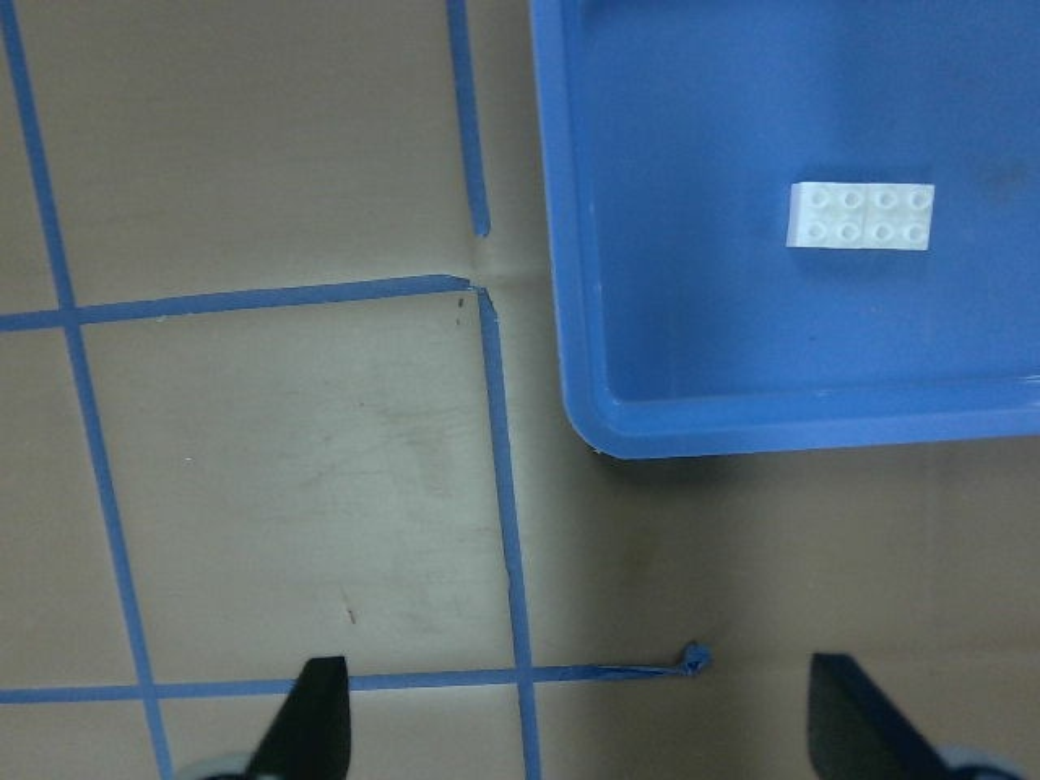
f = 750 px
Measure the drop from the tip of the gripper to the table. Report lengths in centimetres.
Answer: about 26.9 cm
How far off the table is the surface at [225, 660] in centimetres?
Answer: about 0.0 cm
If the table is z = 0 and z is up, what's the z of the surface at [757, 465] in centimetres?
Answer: about 0.0 cm
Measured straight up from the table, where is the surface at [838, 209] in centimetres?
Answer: about 2.0 cm
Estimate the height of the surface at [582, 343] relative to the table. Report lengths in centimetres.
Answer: about 3.1 cm
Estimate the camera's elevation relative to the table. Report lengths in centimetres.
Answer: about 41.5 cm
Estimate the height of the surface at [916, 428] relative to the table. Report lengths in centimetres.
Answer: about 3.2 cm
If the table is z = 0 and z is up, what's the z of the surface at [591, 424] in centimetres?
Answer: about 3.2 cm
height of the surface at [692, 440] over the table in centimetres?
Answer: about 3.1 cm
